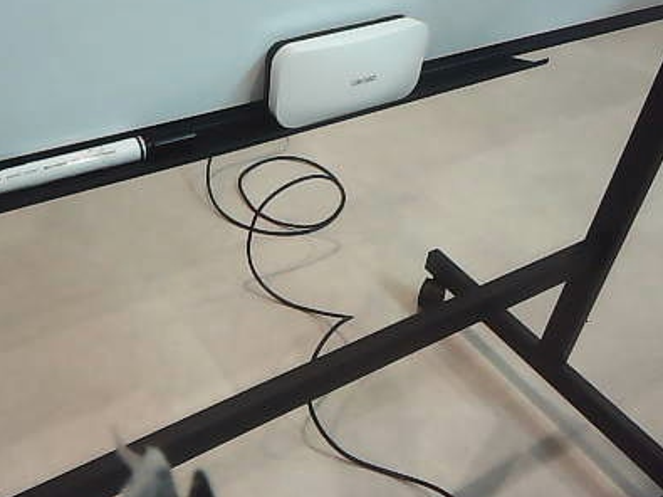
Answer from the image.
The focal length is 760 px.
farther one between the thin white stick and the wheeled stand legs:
The wheeled stand legs.
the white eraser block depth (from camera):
53.3 cm.
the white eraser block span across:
6.1 cm.
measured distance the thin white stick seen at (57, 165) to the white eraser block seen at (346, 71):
20.8 cm.
